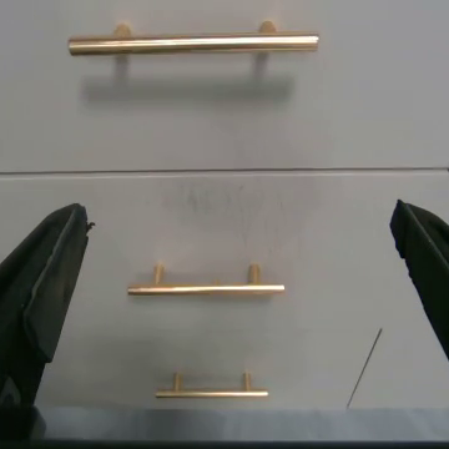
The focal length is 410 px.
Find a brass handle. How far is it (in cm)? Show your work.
Location: (270, 39)
Opposite edges: (68, 40), (317, 35)
Size in pixels = sqrt((317 - 68)^2 + (40 - 35)^2) = 249 px
Actual size: about 15.4 cm
Depth = focal length * actual size / size in pixels = 410 * 15.4 / 249 = 25.4 cm
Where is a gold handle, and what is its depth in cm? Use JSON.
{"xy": [140, 288], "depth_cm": 45.5}
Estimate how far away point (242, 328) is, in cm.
53.9
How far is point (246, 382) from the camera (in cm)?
62.9
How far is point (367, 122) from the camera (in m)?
0.334
